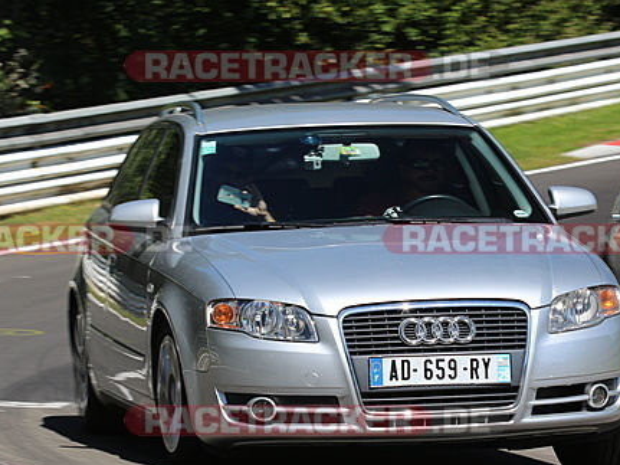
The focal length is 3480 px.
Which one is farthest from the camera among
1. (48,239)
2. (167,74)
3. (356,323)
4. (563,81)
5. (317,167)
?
(167,74)

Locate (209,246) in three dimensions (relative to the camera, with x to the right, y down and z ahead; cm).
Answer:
(-44, 6, 1508)

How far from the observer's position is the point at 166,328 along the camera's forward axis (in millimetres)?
14934

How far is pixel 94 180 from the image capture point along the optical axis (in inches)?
1613

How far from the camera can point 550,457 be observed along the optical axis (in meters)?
16.2

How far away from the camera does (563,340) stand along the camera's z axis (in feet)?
45.9

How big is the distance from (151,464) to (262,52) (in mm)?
45439

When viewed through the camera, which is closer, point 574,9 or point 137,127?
point 137,127

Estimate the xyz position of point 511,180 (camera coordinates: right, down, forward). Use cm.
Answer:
(96, -25, 1660)

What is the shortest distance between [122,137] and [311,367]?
92.9ft

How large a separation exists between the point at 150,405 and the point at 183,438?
1.01m

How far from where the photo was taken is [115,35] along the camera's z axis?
193ft

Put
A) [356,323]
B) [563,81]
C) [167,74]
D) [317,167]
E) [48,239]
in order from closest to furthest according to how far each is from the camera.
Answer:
[356,323] → [317,167] → [48,239] → [563,81] → [167,74]

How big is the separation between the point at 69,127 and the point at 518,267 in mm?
27613

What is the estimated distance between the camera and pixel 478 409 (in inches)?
544

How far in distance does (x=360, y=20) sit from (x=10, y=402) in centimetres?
4026

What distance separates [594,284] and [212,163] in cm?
262

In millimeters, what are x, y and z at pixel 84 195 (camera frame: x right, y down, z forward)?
(-2644, -438, 40791)

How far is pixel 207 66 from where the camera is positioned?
6051 centimetres

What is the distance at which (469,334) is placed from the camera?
1378 cm

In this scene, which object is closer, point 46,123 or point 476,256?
point 476,256

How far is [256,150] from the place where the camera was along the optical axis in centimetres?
1637

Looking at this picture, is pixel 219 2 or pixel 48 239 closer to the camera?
pixel 48 239
